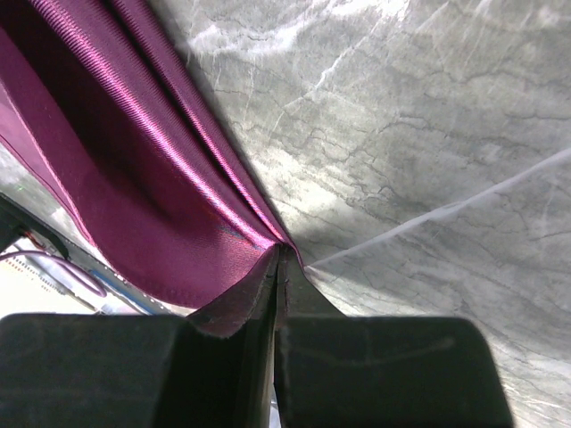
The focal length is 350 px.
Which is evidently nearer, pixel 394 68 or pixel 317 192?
pixel 394 68

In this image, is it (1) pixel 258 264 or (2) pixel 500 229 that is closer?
(2) pixel 500 229

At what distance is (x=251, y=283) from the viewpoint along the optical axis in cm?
10.0

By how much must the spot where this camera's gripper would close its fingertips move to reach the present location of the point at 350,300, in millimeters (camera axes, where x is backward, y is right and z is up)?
(-3, 30, -20)

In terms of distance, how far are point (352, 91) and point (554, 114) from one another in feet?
0.130

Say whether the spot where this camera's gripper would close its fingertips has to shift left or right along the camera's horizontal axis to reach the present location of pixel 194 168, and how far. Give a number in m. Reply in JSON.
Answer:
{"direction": "left", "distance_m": 0.029}

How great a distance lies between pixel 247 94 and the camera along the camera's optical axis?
0.327 feet

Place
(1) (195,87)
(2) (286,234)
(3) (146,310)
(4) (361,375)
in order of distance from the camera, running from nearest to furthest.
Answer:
(4) (361,375) < (1) (195,87) < (2) (286,234) < (3) (146,310)

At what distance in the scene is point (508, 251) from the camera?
0.295ft

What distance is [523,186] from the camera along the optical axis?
0.076 m

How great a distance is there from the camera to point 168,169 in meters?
0.134

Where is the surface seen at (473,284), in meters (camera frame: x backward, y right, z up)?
(-0.105, 0.055, -0.022)

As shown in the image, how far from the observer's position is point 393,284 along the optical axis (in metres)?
0.127

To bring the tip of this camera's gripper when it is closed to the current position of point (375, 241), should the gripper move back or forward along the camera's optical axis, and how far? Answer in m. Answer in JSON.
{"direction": "back", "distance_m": 0.034}

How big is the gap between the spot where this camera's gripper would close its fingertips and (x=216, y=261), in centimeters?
3.3

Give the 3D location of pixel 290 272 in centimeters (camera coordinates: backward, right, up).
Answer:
(-11.1, -0.1, -1.9)

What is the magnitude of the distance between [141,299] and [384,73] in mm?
438

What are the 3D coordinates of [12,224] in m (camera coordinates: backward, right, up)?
(-0.468, -0.378, -0.016)

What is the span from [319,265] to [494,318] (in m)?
0.065

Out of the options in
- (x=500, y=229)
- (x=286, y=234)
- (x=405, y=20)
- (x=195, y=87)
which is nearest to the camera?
(x=405, y=20)

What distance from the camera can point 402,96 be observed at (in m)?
0.076

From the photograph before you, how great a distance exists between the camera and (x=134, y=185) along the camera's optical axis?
154mm

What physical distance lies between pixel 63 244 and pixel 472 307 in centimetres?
49.9

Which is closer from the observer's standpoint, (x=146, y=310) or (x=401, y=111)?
(x=401, y=111)

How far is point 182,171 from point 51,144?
55 mm

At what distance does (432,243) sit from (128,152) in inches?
4.62

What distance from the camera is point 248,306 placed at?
8.4 cm
